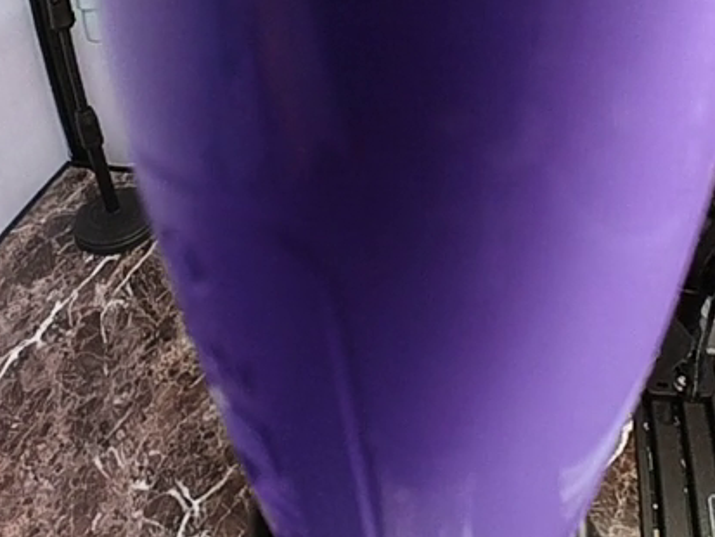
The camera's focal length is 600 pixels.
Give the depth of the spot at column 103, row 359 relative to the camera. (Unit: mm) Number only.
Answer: 516
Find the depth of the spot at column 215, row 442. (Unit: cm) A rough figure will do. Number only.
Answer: 46
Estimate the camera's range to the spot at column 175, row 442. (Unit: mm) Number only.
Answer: 456
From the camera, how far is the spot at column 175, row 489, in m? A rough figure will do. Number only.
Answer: 0.42
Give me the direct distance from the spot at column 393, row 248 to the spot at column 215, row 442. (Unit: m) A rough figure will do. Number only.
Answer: 0.45
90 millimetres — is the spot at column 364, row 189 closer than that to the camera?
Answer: yes
